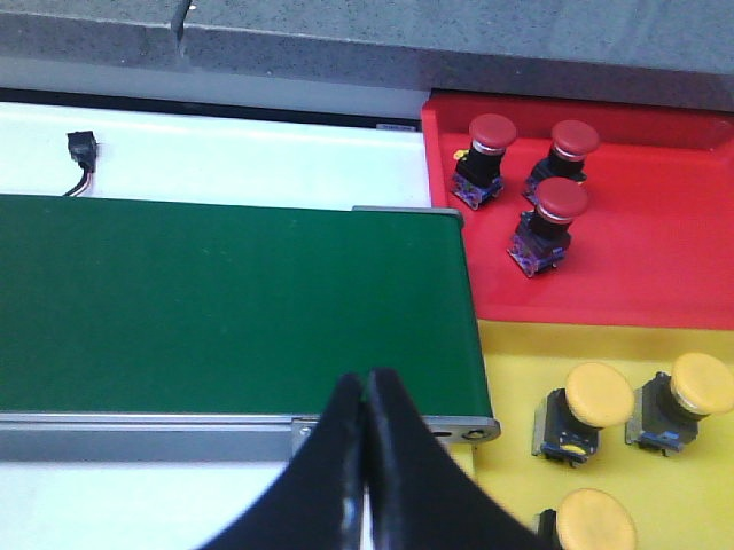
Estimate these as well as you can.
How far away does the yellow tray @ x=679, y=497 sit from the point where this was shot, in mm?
It's roughly 356 mm from the lens.
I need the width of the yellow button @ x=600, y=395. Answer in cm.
Just about 3.7 cm.
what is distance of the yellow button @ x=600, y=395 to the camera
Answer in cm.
Depth: 31.0 cm.
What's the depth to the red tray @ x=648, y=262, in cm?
Close to 47.3 cm.
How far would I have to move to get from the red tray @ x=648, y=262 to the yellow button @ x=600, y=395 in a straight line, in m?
0.207 m or so.
